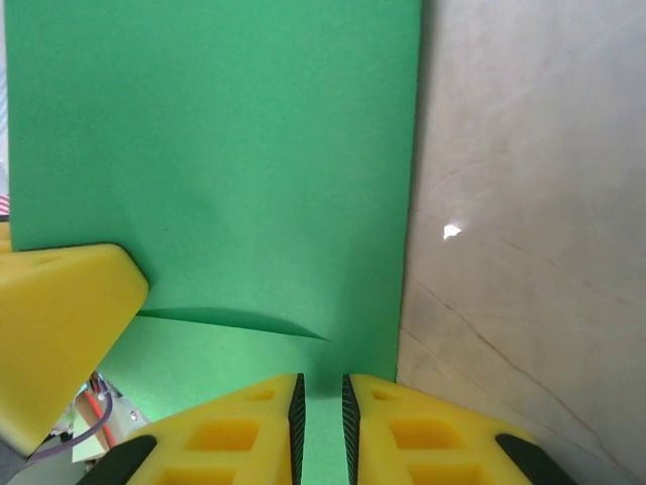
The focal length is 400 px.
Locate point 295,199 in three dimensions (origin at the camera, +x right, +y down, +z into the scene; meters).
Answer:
(-0.004, -0.008, 0.075)

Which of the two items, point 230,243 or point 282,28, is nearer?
point 282,28

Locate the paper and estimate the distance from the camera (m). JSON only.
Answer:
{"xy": [223, 152], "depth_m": 0.077}

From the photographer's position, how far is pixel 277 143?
72 mm

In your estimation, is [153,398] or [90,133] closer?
[90,133]

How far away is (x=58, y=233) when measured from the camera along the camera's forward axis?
92 millimetres

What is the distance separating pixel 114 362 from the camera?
0.347ft

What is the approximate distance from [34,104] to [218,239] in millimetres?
49

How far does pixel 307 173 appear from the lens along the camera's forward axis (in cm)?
7.1

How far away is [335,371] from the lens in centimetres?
8.8

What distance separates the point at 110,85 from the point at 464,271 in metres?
0.077

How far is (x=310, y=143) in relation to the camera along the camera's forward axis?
0.224 ft

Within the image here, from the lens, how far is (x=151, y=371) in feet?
0.342

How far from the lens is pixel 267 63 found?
0.218 feet

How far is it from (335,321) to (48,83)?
79 millimetres

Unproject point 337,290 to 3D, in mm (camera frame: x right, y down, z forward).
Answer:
(4, 9, 79)

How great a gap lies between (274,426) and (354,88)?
56mm
